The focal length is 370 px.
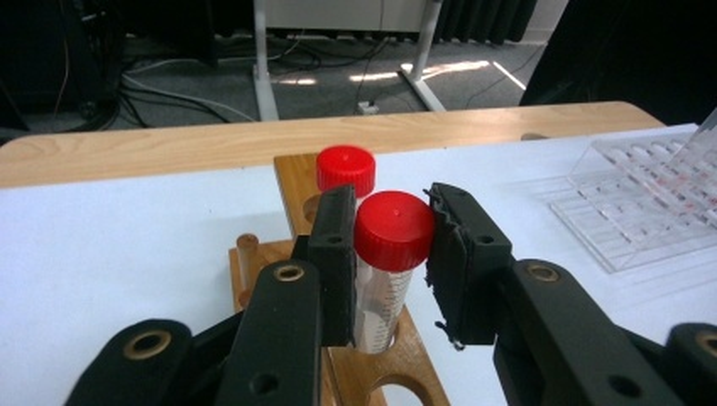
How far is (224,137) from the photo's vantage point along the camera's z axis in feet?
1.223

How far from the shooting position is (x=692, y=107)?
3.374ft

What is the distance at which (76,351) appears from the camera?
194 mm

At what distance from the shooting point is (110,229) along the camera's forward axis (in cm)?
25.2

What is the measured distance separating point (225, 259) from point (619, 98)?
1472 mm

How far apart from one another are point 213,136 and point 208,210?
0.126m

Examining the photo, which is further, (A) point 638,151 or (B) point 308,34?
(B) point 308,34

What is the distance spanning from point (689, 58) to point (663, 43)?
0.331ft

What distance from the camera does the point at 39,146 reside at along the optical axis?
0.328 m

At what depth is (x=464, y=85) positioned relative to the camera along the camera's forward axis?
1906mm

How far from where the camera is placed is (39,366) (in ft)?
0.614

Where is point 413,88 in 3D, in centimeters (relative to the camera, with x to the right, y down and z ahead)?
(26.6, -55.9, 178.4)

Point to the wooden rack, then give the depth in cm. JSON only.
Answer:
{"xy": [398, 356], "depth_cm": 12.9}

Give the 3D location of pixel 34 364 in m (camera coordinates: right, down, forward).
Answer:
(-0.166, 0.082, 0.187)

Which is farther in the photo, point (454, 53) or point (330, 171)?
point (454, 53)

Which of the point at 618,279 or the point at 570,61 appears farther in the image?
the point at 570,61

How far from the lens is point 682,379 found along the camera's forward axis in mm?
54

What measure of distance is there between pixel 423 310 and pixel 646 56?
1374 mm
